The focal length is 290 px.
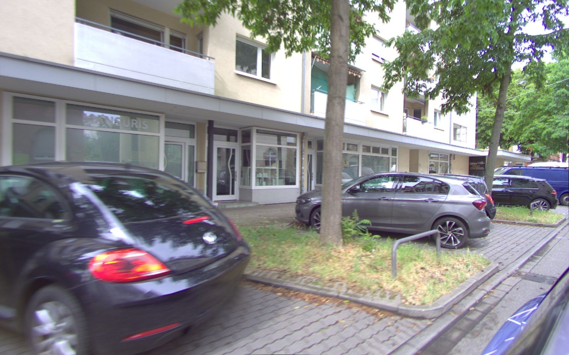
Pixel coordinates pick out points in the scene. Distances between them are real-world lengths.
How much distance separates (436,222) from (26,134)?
942cm

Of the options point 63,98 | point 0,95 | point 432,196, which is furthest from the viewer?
point 63,98

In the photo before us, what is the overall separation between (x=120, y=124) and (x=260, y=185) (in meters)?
5.12

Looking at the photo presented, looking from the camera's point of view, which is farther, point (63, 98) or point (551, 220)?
point (551, 220)

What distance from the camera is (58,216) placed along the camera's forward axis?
2.24 metres

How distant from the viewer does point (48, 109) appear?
23.5ft

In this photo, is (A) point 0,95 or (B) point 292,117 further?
(B) point 292,117

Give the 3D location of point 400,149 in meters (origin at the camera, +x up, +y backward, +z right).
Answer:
(1.68, -20.71, 8.41)

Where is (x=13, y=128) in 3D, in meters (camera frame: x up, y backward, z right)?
(1.00, -6.74, -6.12)

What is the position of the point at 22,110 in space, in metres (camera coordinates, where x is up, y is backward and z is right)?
(1.44, -6.87, -6.01)

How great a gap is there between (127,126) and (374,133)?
10330mm

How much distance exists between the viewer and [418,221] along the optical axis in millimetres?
6208

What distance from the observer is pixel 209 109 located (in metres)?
8.50

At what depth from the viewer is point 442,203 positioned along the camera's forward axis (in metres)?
6.06

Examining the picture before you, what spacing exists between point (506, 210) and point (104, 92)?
41.8 feet

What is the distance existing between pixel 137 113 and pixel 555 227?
41.8 ft

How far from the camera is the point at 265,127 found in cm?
1144

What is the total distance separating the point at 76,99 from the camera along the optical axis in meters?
7.52

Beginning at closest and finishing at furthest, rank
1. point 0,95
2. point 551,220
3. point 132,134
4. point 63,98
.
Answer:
point 0,95
point 63,98
point 132,134
point 551,220

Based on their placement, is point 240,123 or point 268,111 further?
point 240,123

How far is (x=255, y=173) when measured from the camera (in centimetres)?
1118

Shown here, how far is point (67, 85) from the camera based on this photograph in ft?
20.3

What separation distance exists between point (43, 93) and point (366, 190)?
7920 mm
